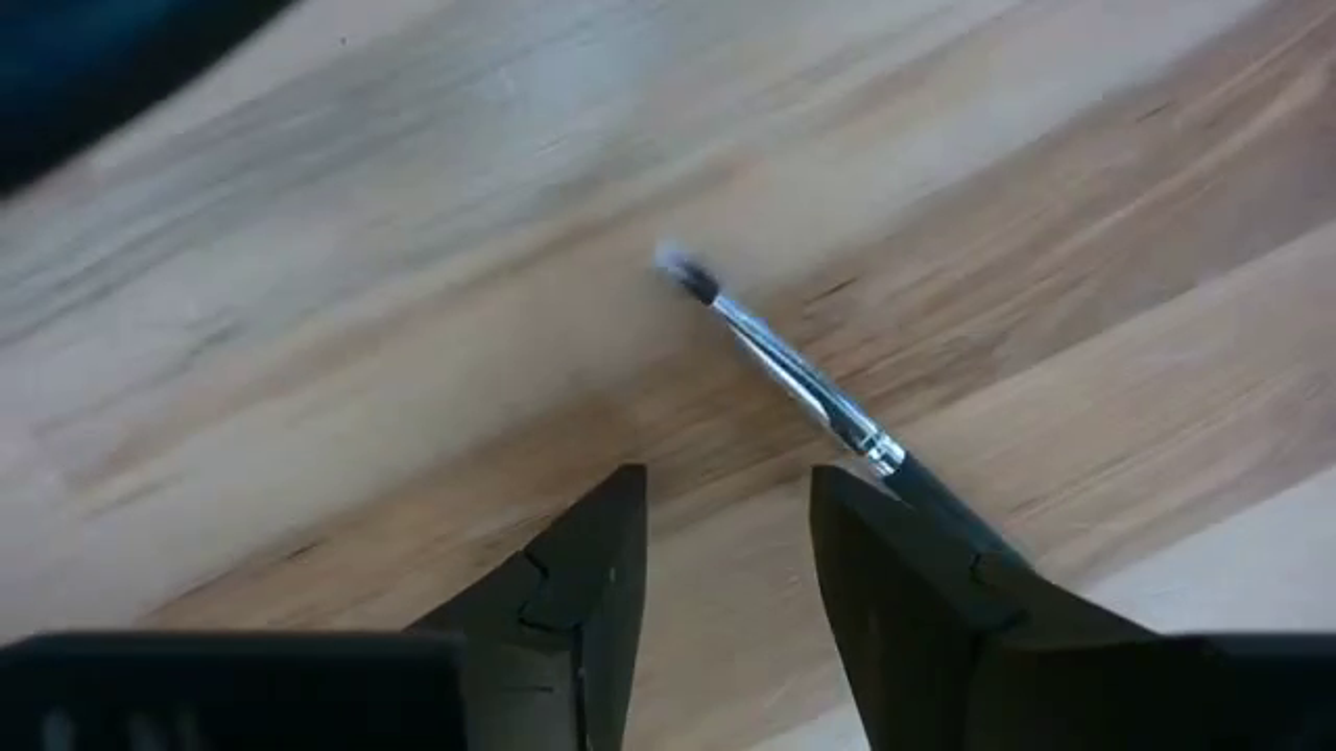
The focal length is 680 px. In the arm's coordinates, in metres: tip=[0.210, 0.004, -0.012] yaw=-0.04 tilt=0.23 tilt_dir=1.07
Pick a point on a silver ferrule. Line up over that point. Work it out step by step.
Silver ferrule: at (823, 399)
Spot straight below the gripper: (726, 485)
Gap right in the picture ≈ 0.016 m
Gap up in the picture ≈ 0.016 m
Picture right, in the arm's axes = (cos(yaw), sin(yaw)) = (cos(-0.04), sin(-0.04)) = (0.999, -0.040)
Picture up, in the arm's axes = (-sin(yaw), cos(yaw)) = (0.040, 0.999)
Move = gap right · picture right + gap up · picture up = 0.016 · (0.999, -0.040) + 0.016 · (0.040, 0.999) = (0.017, 0.015) m
Goal = tip + move = (0.210, 0.004) + (0.017, 0.015) = (0.227, 0.019) m
Distance to move = √(0.017² + 0.015²) = 0.023 m
Lined up already (within 0.02 m)? 0.023 ≥ 0.02, so no
